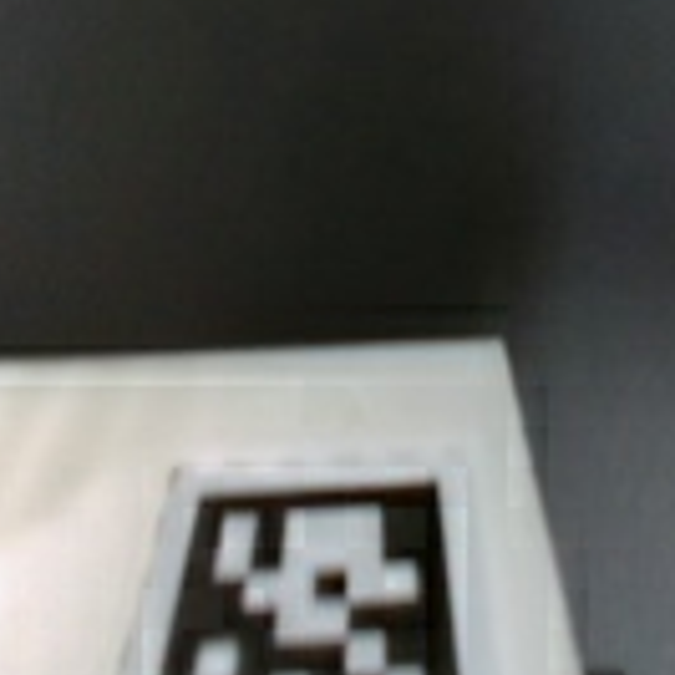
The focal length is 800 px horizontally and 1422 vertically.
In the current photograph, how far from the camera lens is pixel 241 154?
94 mm

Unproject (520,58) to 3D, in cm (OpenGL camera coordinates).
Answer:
(2.1, 1.8, -9.1)

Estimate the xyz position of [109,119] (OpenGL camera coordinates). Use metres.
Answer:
(-0.026, 0.014, -0.093)

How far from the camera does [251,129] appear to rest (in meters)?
0.09

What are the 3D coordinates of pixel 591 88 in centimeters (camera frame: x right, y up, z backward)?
(2.9, 1.6, -9.1)

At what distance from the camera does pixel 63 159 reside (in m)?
0.10

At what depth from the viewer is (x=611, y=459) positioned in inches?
3.94

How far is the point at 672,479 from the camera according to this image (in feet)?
0.33

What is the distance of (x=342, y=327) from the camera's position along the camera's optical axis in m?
0.10

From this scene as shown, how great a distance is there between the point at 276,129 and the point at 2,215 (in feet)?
0.11

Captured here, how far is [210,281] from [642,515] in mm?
57

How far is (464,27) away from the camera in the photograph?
9.0cm

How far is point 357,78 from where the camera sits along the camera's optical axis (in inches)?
3.61

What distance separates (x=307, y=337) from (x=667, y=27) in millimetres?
47

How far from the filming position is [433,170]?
9.3 cm

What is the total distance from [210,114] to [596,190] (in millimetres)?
46
